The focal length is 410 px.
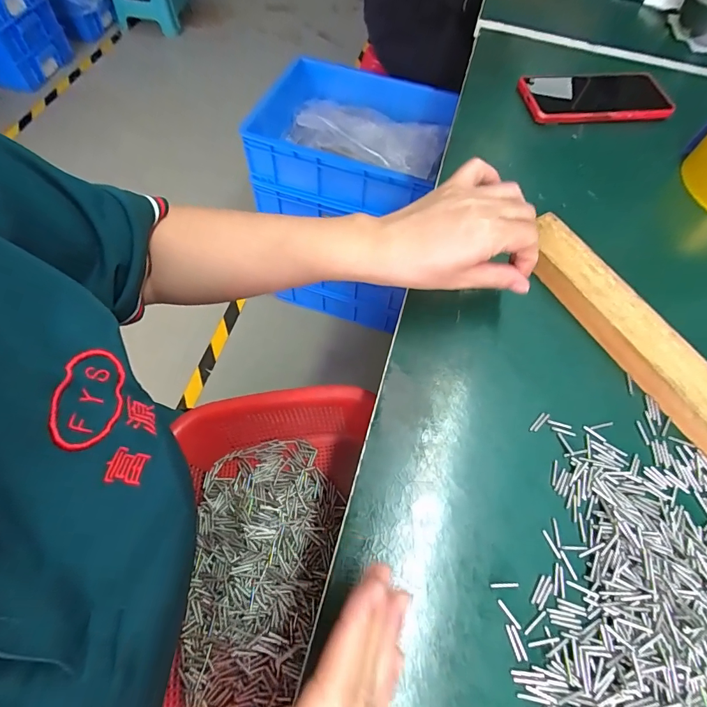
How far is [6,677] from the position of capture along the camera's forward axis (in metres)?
0.14

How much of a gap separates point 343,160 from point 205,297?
0.51m

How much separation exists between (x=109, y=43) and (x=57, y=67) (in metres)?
0.28

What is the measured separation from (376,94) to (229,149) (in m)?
1.26

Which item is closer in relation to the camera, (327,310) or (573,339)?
(573,339)

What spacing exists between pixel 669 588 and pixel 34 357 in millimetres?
353

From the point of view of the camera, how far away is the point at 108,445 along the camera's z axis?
19.3 centimetres

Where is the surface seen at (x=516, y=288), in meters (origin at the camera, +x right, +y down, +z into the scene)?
(0.121, -0.048, 0.305)

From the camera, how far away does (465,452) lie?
0.28 meters

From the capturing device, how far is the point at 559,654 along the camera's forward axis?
231mm

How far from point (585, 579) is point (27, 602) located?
0.929 ft

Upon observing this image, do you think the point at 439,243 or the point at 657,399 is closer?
the point at 439,243

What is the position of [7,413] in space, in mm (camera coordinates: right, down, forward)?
(-138, 24, 164)

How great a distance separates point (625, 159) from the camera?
1.497ft

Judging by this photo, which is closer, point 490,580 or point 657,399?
point 490,580

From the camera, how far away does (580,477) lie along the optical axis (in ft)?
0.91

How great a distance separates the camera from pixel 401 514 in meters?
0.26

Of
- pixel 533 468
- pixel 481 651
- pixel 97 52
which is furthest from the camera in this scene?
pixel 97 52

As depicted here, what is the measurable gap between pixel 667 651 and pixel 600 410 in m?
0.14

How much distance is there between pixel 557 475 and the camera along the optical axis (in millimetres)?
280

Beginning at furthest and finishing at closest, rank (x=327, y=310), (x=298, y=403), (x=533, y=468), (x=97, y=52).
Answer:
(x=97, y=52), (x=327, y=310), (x=298, y=403), (x=533, y=468)

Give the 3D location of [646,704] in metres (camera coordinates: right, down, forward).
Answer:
(0.156, 0.187, 0.219)

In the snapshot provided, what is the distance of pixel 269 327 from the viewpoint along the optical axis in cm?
119.6
